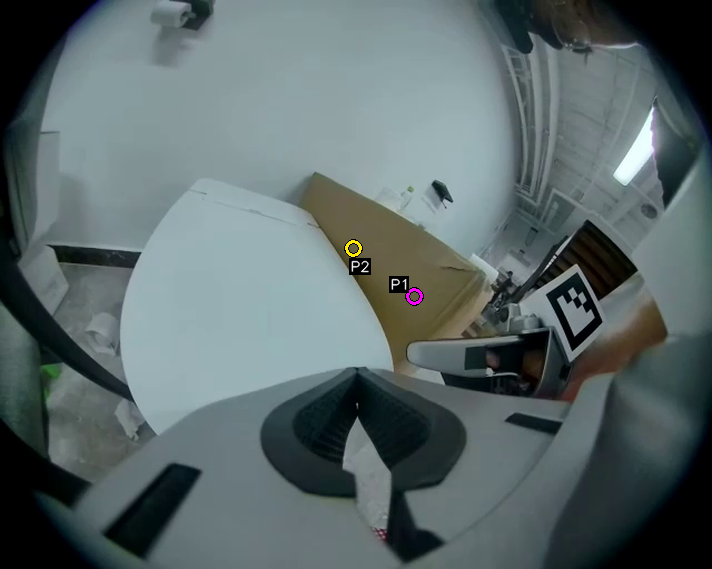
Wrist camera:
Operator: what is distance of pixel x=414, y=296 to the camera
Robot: 32.0 cm.
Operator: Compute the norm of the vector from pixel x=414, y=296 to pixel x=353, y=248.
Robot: 21.2 cm.
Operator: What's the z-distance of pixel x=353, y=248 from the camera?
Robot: 44.5 cm.
